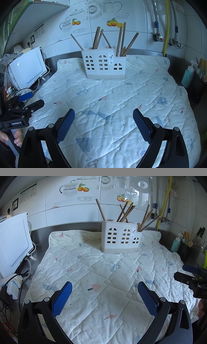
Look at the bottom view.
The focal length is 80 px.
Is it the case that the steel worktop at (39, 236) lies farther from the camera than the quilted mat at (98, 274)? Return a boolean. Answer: True
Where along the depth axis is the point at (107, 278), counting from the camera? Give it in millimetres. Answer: Around 247 millimetres.
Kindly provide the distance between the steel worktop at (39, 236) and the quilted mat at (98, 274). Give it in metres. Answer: Around 0.473 metres.
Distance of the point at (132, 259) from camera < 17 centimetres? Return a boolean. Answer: False
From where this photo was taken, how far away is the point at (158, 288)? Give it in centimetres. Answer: Around 20.9 centimetres.
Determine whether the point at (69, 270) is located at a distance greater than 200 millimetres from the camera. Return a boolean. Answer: True
